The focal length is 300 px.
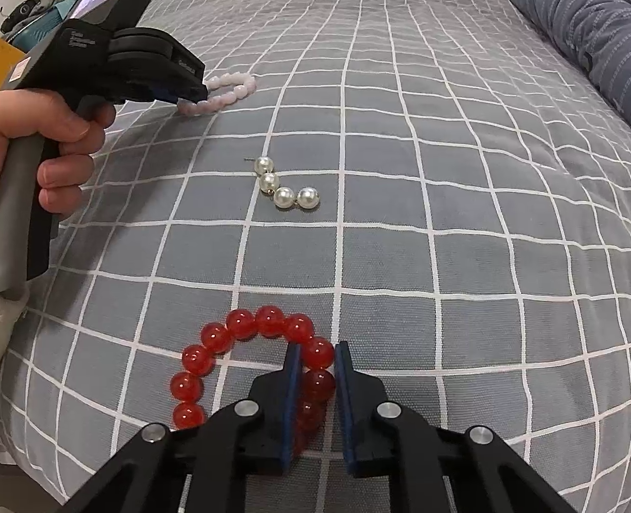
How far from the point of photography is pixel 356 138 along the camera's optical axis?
189 mm

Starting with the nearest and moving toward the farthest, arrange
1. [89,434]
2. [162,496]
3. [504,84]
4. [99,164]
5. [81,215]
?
[162,496]
[89,434]
[81,215]
[99,164]
[504,84]

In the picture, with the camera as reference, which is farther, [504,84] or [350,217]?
[504,84]

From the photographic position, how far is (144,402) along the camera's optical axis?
11.2 cm

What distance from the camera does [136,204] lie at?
17.6 cm

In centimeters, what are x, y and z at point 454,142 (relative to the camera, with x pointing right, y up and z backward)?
(9.7, 8.3, -18.7)

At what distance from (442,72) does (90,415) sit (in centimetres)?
39.6

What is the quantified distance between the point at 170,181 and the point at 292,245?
101 millimetres

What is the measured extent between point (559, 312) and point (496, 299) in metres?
0.046

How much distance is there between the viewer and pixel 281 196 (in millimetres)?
160

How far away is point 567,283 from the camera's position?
5.22 inches

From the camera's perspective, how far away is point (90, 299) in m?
0.143

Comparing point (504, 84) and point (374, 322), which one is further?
point (504, 84)

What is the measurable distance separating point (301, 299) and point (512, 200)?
0.145 m

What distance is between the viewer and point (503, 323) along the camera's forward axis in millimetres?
125

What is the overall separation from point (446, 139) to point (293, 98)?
12.3 cm

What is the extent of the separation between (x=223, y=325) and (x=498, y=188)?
0.595 feet

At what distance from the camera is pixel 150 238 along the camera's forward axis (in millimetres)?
161

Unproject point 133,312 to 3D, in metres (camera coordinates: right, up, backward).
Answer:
(-0.097, -0.028, -0.137)

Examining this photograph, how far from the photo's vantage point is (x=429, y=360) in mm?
119

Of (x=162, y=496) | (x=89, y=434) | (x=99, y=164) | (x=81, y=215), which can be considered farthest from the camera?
(x=99, y=164)

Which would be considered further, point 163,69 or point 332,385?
point 163,69

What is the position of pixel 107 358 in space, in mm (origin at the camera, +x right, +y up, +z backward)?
(-109, -51, -123)
